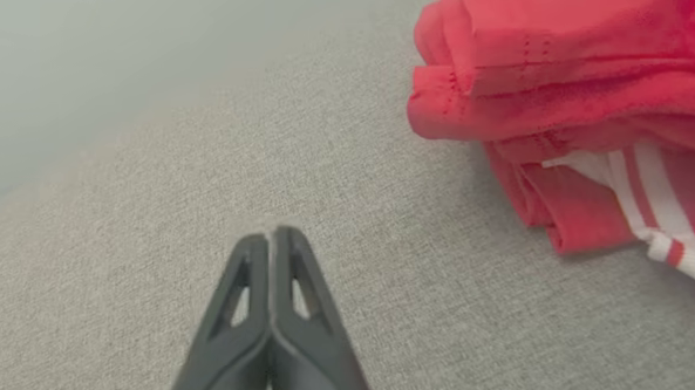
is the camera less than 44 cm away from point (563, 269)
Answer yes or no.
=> Yes
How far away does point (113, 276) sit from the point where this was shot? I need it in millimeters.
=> Looks like 298 mm.
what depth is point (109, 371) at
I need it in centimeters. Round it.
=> 25 cm, roughly.
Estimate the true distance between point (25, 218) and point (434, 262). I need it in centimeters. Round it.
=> The distance is about 34 cm.
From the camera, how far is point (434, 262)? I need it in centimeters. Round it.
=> Approximately 22 cm.
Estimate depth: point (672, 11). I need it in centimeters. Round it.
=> Close to 16 cm.
